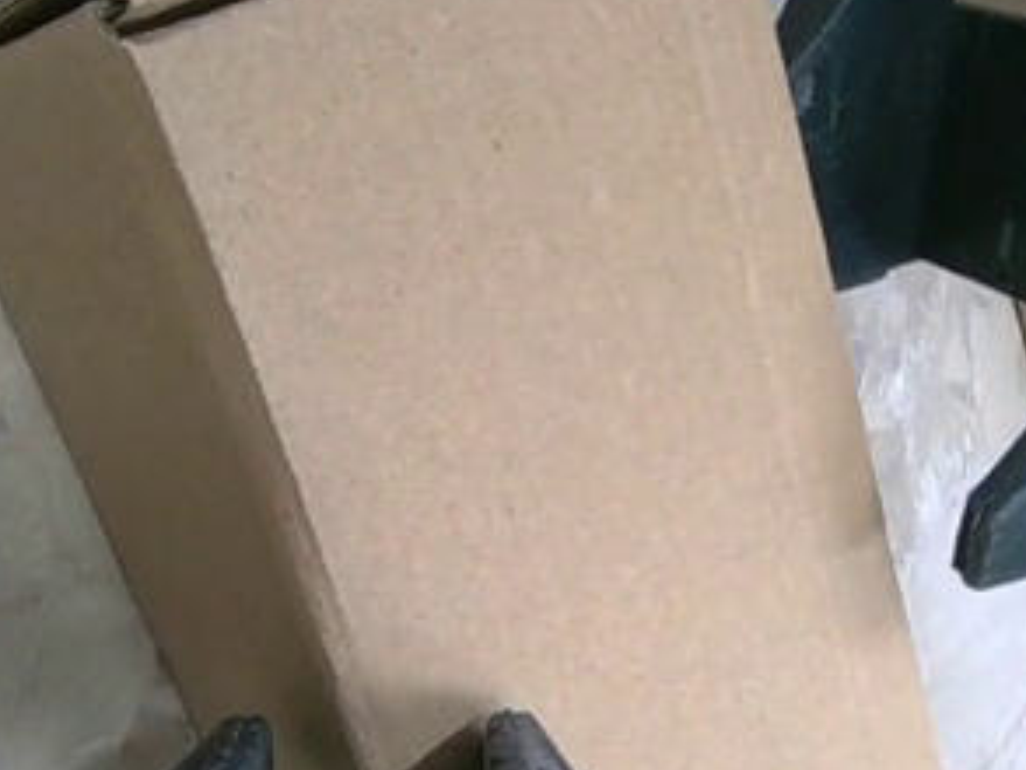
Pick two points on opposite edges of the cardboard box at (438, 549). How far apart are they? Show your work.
Physical size ≈ 9.8 cm
Opposite edges: (173, 670), (845, 364)
Size in pixels = √((845 - 173)² + (670 - 364)²) = 738 px
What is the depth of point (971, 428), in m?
0.437
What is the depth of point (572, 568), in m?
0.154
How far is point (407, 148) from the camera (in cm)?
13.4
